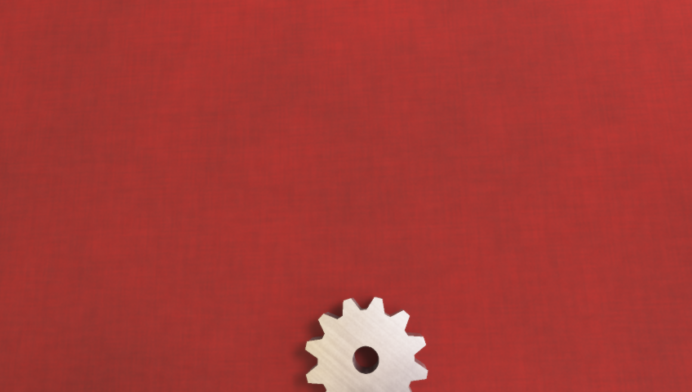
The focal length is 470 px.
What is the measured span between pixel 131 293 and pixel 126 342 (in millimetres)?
18

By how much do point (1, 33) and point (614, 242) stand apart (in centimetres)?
26.7

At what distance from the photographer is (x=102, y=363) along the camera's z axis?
0.577 feet

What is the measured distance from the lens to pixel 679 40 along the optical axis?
0.606 ft

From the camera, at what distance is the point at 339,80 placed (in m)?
0.191

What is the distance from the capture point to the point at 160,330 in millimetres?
177

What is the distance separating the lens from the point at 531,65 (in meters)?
0.187

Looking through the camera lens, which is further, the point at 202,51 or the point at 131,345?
the point at 202,51

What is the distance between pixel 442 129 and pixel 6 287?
0.596 ft

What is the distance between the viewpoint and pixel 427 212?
179mm

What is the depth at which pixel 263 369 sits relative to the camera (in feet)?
0.563

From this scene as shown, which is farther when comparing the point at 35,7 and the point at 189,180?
the point at 35,7

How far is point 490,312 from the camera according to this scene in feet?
0.558

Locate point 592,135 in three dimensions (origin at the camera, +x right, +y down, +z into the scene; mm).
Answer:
(94, -23, 180)

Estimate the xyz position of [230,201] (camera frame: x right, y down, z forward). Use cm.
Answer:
(-4.5, 0.2, 18.5)

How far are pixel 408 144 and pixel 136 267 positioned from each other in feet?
0.379

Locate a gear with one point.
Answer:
(374, 335)
